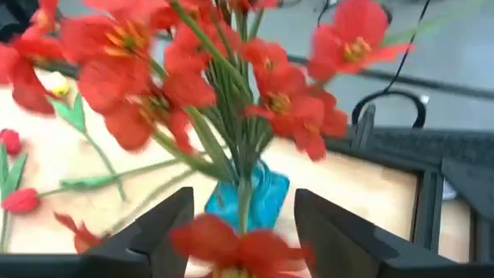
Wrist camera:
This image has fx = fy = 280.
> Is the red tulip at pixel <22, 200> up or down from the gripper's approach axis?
down
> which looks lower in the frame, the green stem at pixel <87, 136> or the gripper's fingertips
the gripper's fingertips
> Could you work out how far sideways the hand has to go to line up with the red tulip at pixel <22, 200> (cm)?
left: 28.7
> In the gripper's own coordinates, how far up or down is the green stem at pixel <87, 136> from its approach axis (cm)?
down: 8.8
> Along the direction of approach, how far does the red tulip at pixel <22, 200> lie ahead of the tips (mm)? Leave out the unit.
241
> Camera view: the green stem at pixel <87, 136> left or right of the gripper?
left
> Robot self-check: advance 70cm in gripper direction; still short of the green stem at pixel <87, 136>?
no
